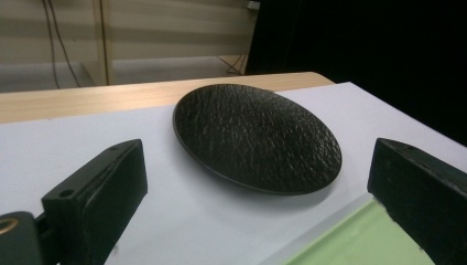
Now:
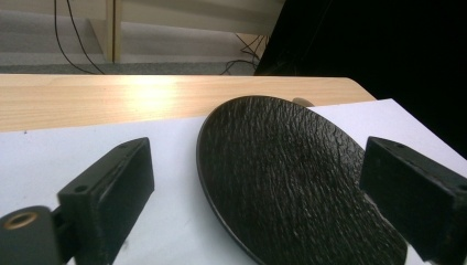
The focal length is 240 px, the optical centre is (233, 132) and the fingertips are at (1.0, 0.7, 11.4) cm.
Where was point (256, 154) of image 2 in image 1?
[221, 122]
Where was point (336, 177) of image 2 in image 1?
[289, 133]
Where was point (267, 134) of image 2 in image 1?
[231, 109]
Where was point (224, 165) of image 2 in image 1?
[195, 127]
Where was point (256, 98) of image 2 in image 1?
[220, 86]
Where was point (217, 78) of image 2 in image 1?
[193, 81]
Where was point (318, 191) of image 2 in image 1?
[274, 143]
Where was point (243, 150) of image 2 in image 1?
[211, 120]
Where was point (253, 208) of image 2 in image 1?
[218, 152]
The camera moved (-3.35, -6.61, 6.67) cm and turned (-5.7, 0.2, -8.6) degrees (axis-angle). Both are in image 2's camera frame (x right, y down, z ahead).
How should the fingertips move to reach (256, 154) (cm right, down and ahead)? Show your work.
In image 1: (221, 122)
Lens distortion: small
With the camera's turn undone = (221, 122) rotated by (5.7, -0.2, 8.6) degrees = (223, 96)
Shift in y = 96 - 154 = -58 px
Pixels from centre = 96 - 132 = -36 px
Depth = (focal length * move down - pixels from centre * move ahead) / shift = (240 * (-6.61) - (-36) * 6.67) / (-58) = (-1586.4 - (-240.12)) / (-58) = -1346.28 / (-58) = 23.2 cm
Right of the camera = (x - centre x) * depth / focal length = (256 - 233) * 23.2 / 240 = 2.2 cm
Down from the camera = (y - centre y) * depth / focal length = (154 - 132) * 23.2 / 240 = 2.1 cm
Offset = (right, down, depth) - fingertips = (2.2, 2.1, 23.2) - (1.0, 0.7, 11.4) = (1.2, 1.4, 11.8) cm
Between the fingers? no
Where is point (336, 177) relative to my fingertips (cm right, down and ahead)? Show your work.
In image 1: (289, 133)
Lens distortion: small
With the camera's turn undone = (289, 133) rotated by (5.7, -0.2, 8.6) degrees = (289, 117)
Shift in y = 117 - 177 = -60 px
Pixels from centre = 117 - 132 = -15 px
Depth = (focal length * move down - pixels from centre * move ahead) / shift = (240 * (-6.61) - (-15) * 6.67) / (-60) = (-1586.4 - (-100.05)) / (-60) = -1486.35 / (-60) = 24.8 cm
Right of the camera = (x - centre x) * depth / focal length = (336 - 233) * 24.8 / 240 = 10.6 cm
Down from the camera = (y - centre y) * depth / focal length = (177 - 132) * 24.8 / 240 = 4.7 cm
Offset = (right, down, depth) - fingertips = (10.6, 4.7, 24.8) - (1.0, 0.7, 11.4) = (9.6, 4.0, 13.4) cm
Between the fingers? no
